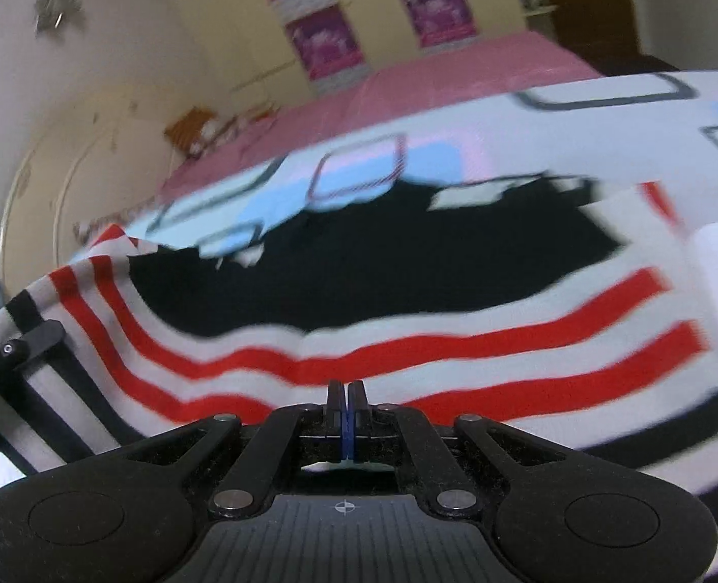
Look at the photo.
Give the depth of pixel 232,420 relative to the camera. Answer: about 0.09 m
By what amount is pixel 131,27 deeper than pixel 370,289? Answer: about 1.13 m
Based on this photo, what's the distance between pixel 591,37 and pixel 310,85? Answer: about 2.13 m
